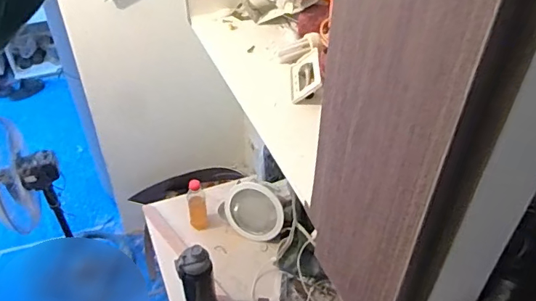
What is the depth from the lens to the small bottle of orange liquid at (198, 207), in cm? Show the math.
Edges: (193, 179), (200, 230)
Real size parallel to the image plane: about 15.5 cm
Apparent size = sqrt((200 - 193)^2 + (230 - 179)^2) = 51 px
Focal length: about 480 px
Distance from the camera = focal length * real size / apparent size = 480 * 15.5 / 51 = 145.9 cm
